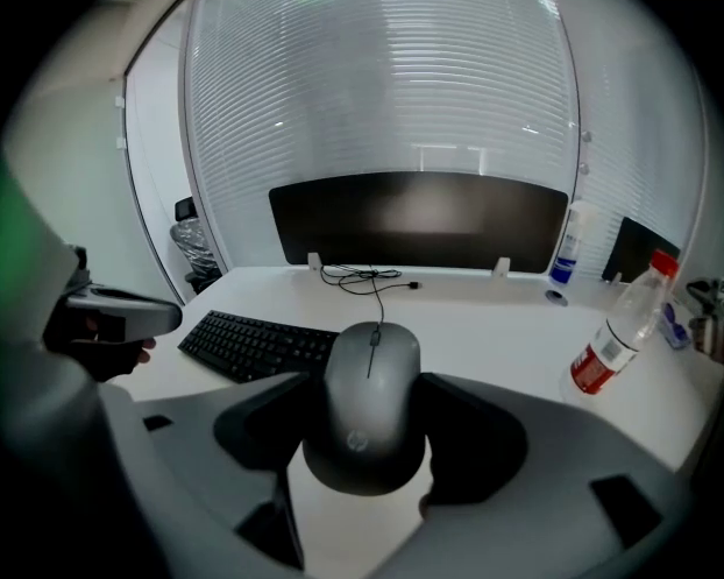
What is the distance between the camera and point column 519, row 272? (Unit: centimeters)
39.2
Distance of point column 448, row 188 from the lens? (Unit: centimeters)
33.3
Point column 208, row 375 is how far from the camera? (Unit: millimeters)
237
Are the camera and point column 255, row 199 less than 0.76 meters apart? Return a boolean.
True
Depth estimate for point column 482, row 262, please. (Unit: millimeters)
409
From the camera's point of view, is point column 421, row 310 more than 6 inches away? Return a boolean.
True
